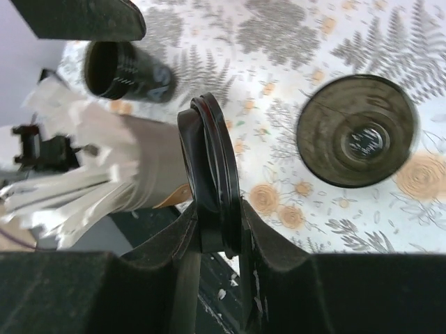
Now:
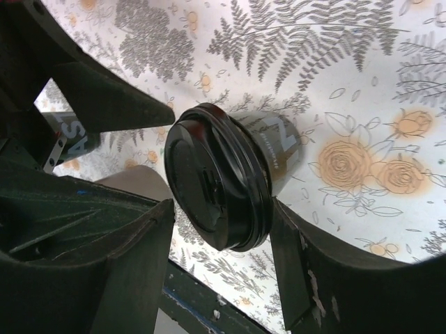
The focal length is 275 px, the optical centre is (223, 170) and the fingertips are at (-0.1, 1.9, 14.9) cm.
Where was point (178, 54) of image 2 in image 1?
[300, 47]
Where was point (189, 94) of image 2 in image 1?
[295, 82]
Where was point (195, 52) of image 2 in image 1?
[319, 50]
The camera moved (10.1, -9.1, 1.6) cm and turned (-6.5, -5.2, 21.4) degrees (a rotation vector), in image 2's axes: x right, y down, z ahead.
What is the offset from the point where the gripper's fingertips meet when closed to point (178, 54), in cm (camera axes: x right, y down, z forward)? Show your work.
Same point in image 1: (300, 47)
Lens distortion: small
Without the rotation = (300, 47) rotated by (6.5, 5.2, -21.4) degrees = (272, -22)
Shift in x = 272 − 178 = 94 px
Pixels from centre = 272 − 223 = 49 px
Depth = (focal length × move right − pixels from centre × move ahead) ÷ shift = (275 × 10.1 − 49 × 1.6) ÷ 94 = (2777.5 − 78.4) ÷ 94 = 2699.1 ÷ 94 = 28.7 cm
Right of the camera = (x − centre x) × depth ÷ focal length = (178 − 223) × 28.7 ÷ 275 = -4.7 cm
Down from the camera = (y − centre y) × depth ÷ focal length = (54 − 170) × 28.7 ÷ 275 = -12.1 cm
From the fingertips = (right, down, depth) − fingertips = (-4.7, -12.1, 28.7) − (-0.1, 1.9, 14.9) = (-4.6, -14.0, 13.8) cm
Between the fingers? no
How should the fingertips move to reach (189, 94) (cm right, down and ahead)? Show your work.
Same point in image 1: (295, 82)
Lens distortion: small
Without the rotation = (295, 82) rotated by (6.5, 5.2, -21.4) degrees = (280, 17)
Shift in x = 280 − 189 = 91 px
Pixels from centre = 280 − 223 = 57 px
Depth = (focal length × move right − pixels from centre × move ahead) ÷ shift = (275 × 10.1 − 57 × 1.6) ÷ 91 = (2777.5 − 91.2) ÷ 91 = 2686.3 ÷ 91 = 29.5 cm
Right of the camera = (x − centre x) × depth ÷ focal length = (189 − 223) × 29.5 ÷ 275 = -3.6 cm
Down from the camera = (y − centre y) × depth ÷ focal length = (94 − 170) × 29.5 ÷ 275 = -8.2 cm
From the fingertips = (right, down, depth) − fingertips = (-3.6, -8.2, 29.5) − (-0.1, 1.9, 14.9) = (-3.5, -10.1, 14.6) cm
Between the fingers? no
